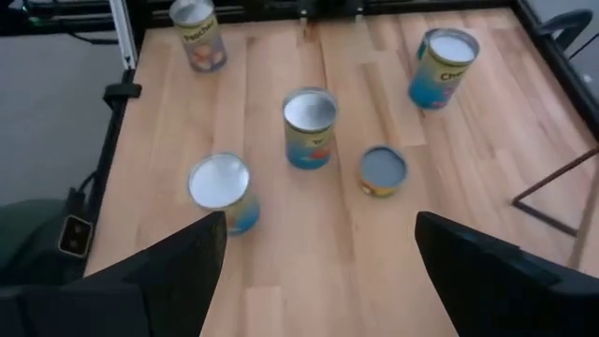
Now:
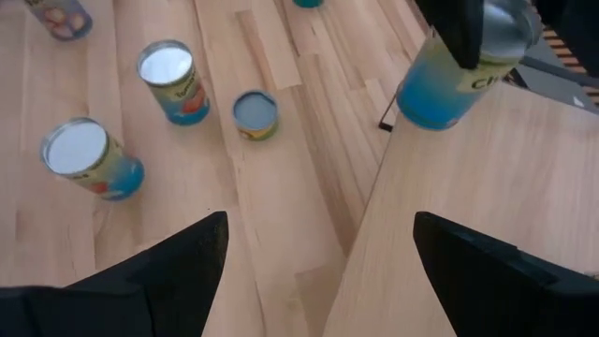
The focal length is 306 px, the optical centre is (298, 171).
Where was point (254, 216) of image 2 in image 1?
[369, 281]
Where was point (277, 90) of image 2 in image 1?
[401, 147]
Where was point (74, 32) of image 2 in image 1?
[212, 66]
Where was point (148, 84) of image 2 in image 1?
[290, 128]
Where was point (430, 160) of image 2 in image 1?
out of view
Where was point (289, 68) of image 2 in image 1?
[414, 127]
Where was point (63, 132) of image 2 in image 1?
[207, 162]
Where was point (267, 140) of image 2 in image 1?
[388, 198]
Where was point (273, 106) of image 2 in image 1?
[403, 165]
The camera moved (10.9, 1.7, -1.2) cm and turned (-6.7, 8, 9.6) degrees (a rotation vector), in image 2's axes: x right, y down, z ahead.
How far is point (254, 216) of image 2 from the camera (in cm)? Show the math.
Match in image 1: (369, 281)
Lens distortion: small
Without the rotation = (369, 281) rotated by (6.7, -8, -9.6) degrees = (337, 231)
Shift in x = 337 - 254 = 83 px
Pixels from centre = 337 - 298 = 39 px
Depth = (focal length × move right - pixels from centre × move ahead) / shift = (306 × 10.9 - 39 × (-1.2)) / 83 = (3335.4 - (-46.8)) / 83 = 3382.2 / 83 = 40.7 cm
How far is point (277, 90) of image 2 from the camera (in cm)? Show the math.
Match in image 1: (401, 147)
Lens distortion: small
Without the rotation = (401, 147) rotated by (6.7, -8, -9.6) degrees = (349, 99)
Shift in x = 349 - 277 = 72 px
Pixels from centre = 349 - 298 = 51 px
Depth = (focal length × move right - pixels from centre × move ahead) / shift = (306 × 10.9 - 51 × (-1.2)) / 72 = (3335.4 - (-61.2)) / 72 = 3396.6 / 72 = 47.2 cm
